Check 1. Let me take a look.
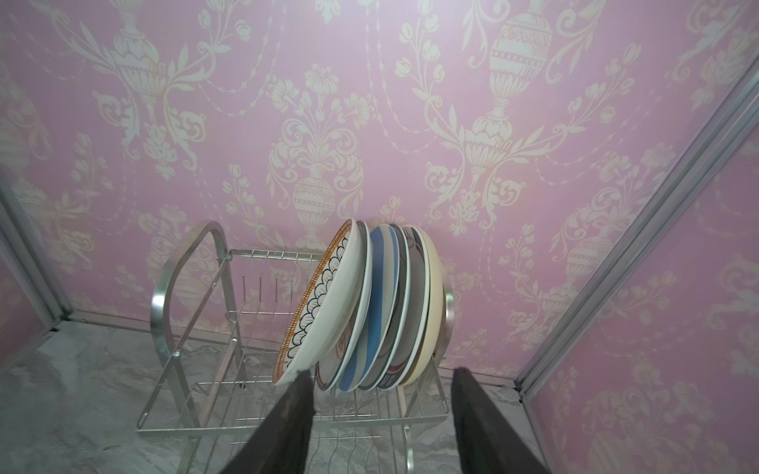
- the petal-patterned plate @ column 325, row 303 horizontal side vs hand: Left.
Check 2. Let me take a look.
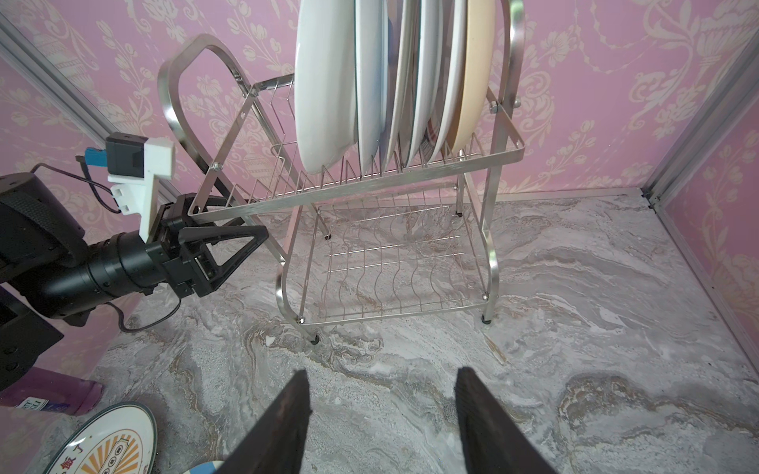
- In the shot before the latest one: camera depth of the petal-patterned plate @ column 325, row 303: 238mm.
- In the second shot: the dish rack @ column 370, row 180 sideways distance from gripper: Left 6mm.
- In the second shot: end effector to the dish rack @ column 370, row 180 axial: 154mm.
